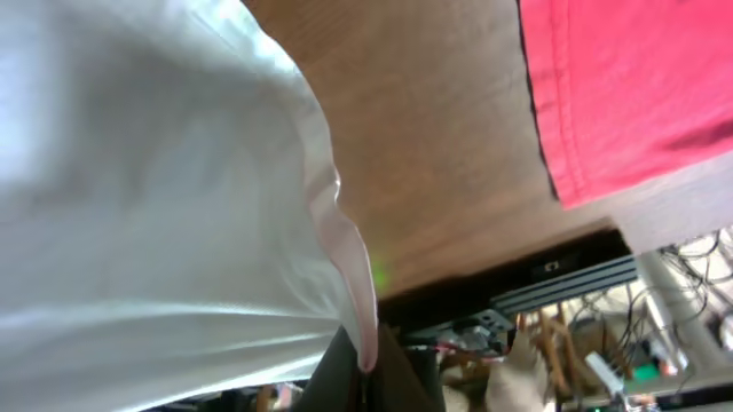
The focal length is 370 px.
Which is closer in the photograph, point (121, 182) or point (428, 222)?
point (121, 182)

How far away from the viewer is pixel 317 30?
0.12 meters

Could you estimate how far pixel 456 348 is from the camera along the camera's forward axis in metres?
0.33

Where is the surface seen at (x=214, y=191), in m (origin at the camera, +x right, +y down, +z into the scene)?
(-0.071, -0.006, 0.178)

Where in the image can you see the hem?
(333,230)

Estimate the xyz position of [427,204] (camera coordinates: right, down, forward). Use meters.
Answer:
(0.036, 0.000, 0.210)

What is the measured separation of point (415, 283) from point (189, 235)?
0.565 ft

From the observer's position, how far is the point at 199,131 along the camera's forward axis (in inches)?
6.03

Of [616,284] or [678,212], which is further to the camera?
[616,284]

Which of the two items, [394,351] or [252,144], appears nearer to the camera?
[394,351]

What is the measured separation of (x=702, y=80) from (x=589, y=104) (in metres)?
0.04

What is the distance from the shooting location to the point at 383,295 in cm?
31.0

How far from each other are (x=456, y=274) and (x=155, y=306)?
0.20 metres

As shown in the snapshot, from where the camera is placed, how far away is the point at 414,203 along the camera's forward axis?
0.21 meters

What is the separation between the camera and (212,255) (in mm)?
200

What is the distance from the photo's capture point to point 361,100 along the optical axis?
0.488 ft

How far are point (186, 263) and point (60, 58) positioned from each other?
4.38 inches

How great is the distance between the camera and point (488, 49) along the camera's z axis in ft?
0.44
